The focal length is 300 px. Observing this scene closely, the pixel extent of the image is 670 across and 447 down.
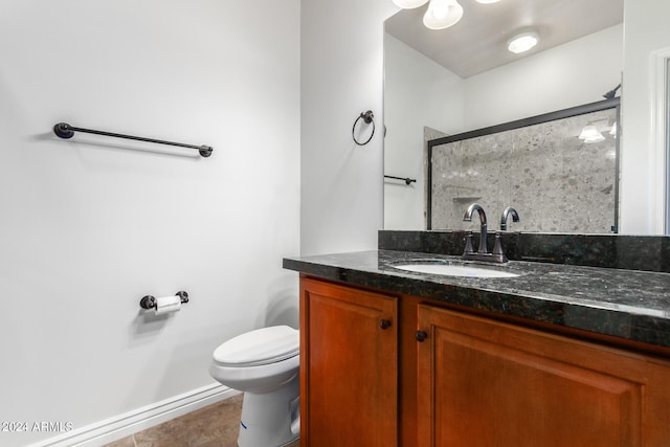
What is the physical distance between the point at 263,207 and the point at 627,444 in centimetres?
172

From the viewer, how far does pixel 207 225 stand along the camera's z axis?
165 cm

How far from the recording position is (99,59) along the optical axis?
133 cm

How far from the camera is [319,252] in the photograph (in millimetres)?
1921

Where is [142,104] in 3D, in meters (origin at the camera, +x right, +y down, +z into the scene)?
(-0.92, -0.57, 1.44)

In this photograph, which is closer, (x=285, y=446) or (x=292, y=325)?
(x=285, y=446)

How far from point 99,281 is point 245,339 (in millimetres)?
689

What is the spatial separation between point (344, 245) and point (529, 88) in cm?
111

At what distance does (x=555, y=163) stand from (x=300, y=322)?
1.07 metres

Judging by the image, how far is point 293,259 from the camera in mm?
1152

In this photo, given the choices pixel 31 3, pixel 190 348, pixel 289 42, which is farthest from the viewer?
pixel 289 42

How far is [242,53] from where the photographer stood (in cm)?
179

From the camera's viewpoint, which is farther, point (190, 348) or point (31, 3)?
point (190, 348)

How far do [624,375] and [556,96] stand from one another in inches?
37.9

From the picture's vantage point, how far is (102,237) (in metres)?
1.35

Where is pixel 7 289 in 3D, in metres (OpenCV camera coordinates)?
(-1.24, 0.25, 1.15)

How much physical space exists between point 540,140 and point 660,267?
20.4 inches

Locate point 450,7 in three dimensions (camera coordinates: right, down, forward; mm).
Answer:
(502, -936, 1313)

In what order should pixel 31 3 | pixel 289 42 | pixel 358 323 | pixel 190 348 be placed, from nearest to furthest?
pixel 358 323, pixel 31 3, pixel 190 348, pixel 289 42

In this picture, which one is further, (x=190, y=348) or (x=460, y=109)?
(x=190, y=348)

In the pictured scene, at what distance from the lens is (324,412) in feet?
3.47

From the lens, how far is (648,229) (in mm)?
888

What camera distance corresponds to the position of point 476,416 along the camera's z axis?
655 mm
